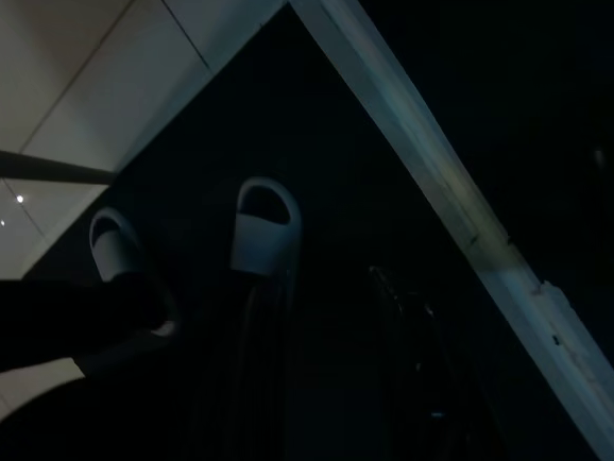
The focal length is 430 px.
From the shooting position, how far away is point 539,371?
629 mm

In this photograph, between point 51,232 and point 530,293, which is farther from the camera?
point 51,232

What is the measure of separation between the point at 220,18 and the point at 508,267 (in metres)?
0.567

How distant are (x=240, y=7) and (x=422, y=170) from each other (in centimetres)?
36.2

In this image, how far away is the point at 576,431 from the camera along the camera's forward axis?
2.064 feet

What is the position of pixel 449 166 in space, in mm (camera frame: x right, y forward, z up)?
(202, 606, 92)

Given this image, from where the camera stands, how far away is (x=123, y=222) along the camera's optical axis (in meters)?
0.781

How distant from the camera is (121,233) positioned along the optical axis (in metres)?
0.767

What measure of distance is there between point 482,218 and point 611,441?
364 millimetres

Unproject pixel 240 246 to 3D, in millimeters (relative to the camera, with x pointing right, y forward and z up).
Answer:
(-100, 652, -24)

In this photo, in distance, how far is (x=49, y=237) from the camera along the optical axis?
919mm

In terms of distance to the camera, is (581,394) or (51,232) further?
(51,232)

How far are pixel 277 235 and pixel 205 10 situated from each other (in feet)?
1.205

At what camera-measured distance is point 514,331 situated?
2.062 ft

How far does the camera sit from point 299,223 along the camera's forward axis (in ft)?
2.153

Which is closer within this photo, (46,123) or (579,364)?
(579,364)

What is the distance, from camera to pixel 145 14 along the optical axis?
0.702 metres

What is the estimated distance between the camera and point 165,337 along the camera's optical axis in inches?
32.05

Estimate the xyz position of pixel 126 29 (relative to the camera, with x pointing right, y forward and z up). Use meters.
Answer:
(-0.305, 0.722, 0.341)

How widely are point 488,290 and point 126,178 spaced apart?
0.646 metres

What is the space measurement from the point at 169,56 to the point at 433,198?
0.482 metres
